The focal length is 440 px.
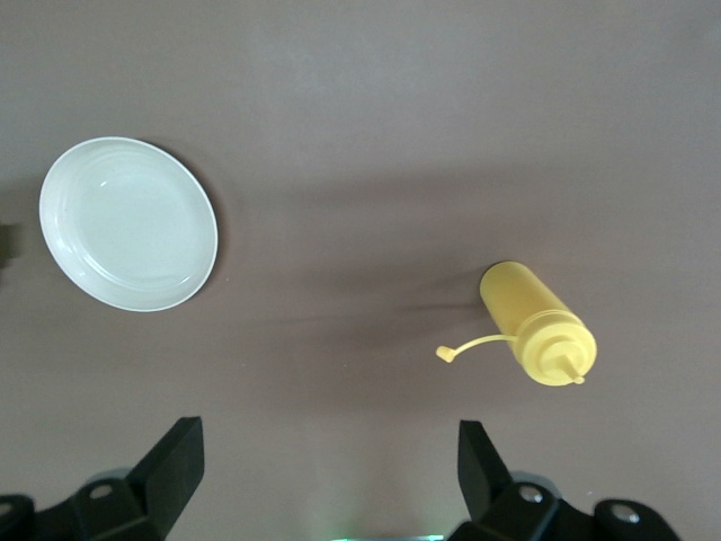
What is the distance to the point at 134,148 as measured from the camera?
0.459 m

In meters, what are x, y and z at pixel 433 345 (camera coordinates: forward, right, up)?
(0.546, 0.087, -0.091)

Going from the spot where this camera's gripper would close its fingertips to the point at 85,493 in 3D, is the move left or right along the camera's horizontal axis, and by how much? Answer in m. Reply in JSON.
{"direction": "left", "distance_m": 0.058}

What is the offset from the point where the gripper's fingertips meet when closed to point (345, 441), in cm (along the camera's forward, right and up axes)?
(43.5, -1.4, -17.3)

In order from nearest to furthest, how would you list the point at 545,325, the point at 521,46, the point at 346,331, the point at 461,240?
1. the point at 545,325
2. the point at 521,46
3. the point at 461,240
4. the point at 346,331

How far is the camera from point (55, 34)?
44.0 cm

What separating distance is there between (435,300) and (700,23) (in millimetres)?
382

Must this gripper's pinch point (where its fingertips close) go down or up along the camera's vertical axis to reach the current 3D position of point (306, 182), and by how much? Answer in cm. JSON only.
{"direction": "up", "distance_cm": 16.0}

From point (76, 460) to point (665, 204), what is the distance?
83.9 cm

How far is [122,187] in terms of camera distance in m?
0.484

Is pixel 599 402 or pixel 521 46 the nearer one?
pixel 521 46

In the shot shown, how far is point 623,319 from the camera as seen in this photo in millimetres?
529

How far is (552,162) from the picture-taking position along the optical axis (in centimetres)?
47.0

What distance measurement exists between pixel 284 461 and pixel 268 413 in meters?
0.084

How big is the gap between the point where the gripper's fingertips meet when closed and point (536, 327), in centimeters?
25.4

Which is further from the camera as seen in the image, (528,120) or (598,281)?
(598,281)

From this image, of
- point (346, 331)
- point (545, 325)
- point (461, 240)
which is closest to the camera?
point (545, 325)

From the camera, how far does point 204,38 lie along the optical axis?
0.437m

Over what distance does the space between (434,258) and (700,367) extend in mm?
374

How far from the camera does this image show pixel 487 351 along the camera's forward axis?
548mm

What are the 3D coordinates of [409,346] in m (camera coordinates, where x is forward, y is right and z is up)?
(0.548, 0.058, -0.093)

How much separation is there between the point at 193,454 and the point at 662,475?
701 millimetres

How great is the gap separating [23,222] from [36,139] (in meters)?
0.102

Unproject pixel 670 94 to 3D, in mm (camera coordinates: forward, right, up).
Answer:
(444, 317, 184)

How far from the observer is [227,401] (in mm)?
583

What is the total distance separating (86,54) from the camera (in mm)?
445

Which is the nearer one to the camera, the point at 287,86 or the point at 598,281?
the point at 287,86
